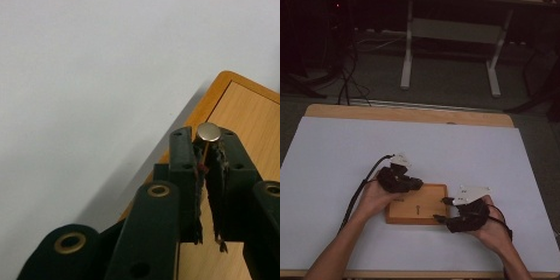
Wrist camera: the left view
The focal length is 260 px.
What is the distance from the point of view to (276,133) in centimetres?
13.7

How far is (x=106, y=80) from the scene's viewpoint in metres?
0.169

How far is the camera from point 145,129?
15.3cm

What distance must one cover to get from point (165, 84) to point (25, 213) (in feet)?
0.358

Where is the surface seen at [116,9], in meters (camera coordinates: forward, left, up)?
(0.208, 0.018, 0.102)

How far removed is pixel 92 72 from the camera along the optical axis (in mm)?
170

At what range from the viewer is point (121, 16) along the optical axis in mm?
204

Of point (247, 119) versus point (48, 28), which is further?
point (48, 28)

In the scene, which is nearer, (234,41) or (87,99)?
(87,99)

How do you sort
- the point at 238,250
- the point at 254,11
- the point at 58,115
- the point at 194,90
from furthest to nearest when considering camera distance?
1. the point at 254,11
2. the point at 194,90
3. the point at 58,115
4. the point at 238,250

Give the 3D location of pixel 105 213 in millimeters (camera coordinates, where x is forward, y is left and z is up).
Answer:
(125, 16, -34)

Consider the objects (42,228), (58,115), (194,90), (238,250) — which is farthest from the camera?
(194,90)

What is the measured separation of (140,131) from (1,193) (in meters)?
0.073

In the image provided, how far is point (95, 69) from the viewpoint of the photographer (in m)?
0.172

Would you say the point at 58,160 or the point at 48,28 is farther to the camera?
the point at 48,28

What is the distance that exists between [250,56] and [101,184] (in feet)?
0.510

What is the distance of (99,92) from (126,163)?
0.164ft

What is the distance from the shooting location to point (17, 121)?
0.146 metres

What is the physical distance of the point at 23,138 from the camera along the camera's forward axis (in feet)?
0.464

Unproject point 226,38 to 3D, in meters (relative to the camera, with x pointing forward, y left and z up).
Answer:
(0.208, -0.071, 0.083)

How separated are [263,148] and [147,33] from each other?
0.407 feet

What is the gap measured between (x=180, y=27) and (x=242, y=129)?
11.4 centimetres

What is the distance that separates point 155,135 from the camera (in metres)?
0.151
